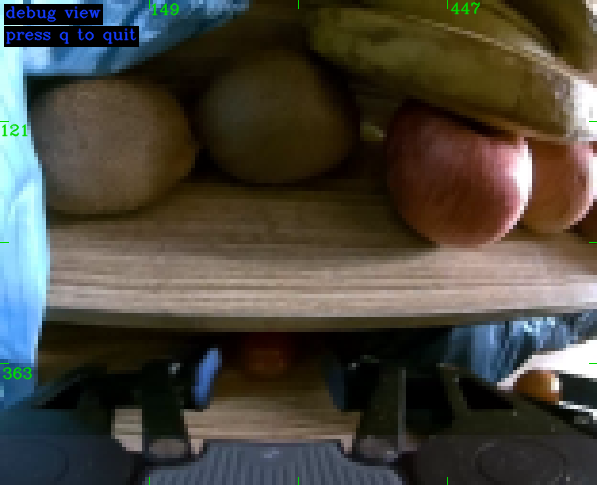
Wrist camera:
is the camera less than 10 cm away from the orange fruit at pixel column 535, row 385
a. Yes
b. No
b

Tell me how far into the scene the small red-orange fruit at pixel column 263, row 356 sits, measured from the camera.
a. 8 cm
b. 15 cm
b

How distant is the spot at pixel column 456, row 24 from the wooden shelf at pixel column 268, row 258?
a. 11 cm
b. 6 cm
a

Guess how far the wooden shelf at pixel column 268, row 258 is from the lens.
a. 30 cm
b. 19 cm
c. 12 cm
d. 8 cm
c

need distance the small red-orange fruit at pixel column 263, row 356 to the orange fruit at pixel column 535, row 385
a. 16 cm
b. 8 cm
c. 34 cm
a

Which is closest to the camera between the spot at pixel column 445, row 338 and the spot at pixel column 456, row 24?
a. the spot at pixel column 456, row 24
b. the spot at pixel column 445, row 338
a

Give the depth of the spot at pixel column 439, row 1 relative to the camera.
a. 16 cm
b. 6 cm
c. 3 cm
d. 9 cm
d

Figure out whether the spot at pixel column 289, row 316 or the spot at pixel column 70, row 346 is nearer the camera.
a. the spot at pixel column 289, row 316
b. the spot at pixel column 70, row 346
a

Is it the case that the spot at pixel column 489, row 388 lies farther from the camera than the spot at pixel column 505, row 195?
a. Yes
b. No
b

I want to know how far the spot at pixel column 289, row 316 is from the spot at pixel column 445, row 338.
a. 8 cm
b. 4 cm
a

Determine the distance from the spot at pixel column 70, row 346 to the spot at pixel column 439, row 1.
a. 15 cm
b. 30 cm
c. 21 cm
c

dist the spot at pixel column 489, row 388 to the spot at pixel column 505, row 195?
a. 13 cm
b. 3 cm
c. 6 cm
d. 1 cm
c

